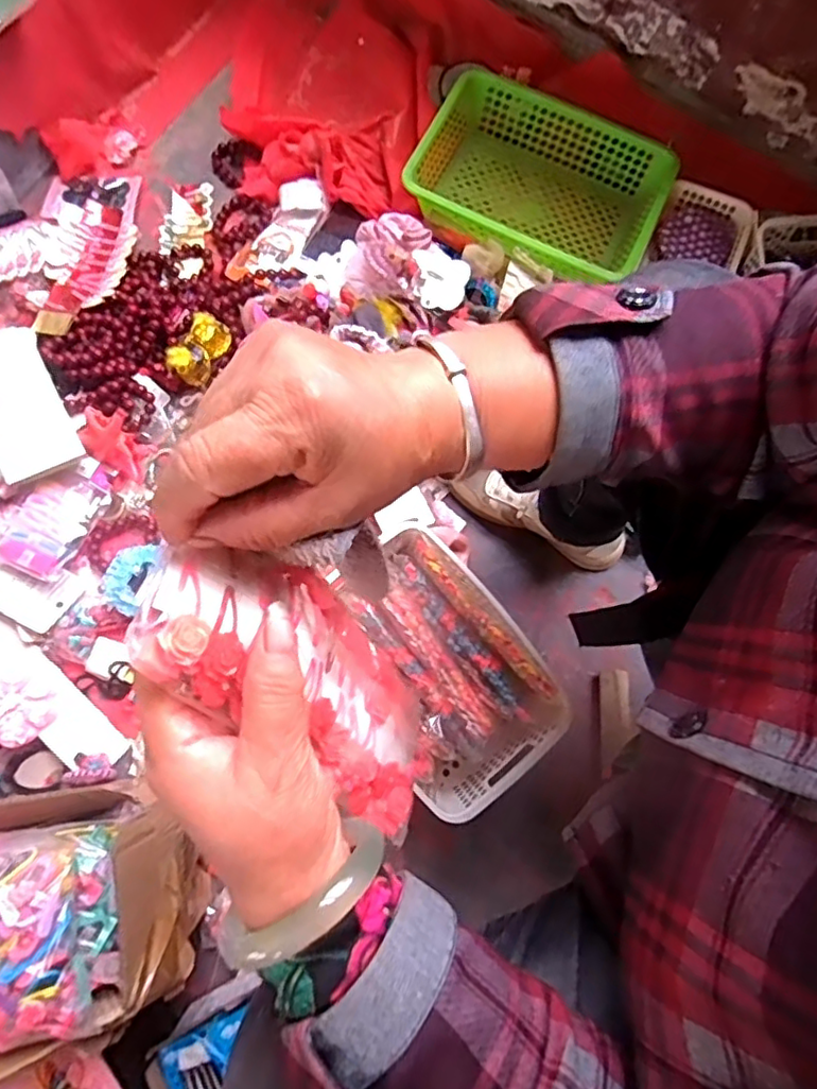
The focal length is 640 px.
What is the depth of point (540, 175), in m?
0.862
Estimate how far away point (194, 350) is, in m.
0.801
